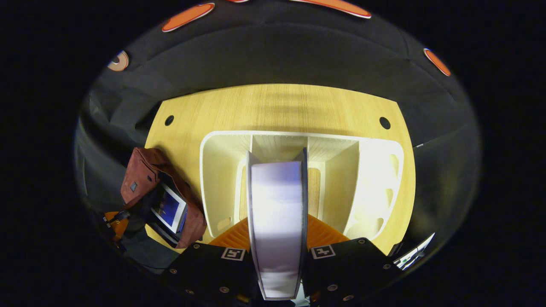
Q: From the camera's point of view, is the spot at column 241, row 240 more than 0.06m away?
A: Yep.
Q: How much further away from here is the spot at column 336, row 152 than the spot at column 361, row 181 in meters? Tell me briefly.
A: Depth difference is 0.072m.
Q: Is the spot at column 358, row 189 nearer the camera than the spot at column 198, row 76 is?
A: Yep.
